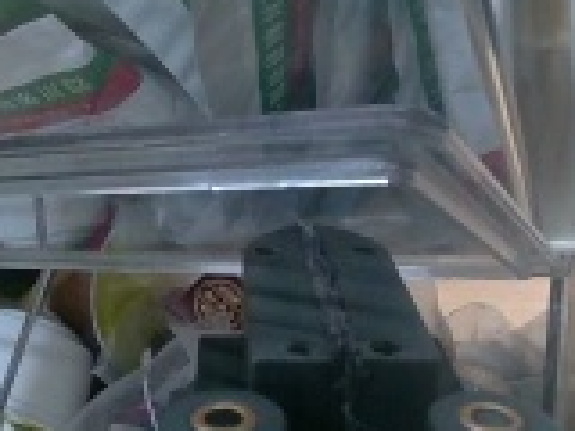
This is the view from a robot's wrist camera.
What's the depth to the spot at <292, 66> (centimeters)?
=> 12.6cm
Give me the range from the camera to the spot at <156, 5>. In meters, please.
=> 0.120m
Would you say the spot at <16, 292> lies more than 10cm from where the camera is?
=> yes
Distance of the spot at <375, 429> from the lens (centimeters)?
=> 7.9cm
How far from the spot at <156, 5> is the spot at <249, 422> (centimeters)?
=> 7.3cm
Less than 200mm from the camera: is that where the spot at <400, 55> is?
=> yes
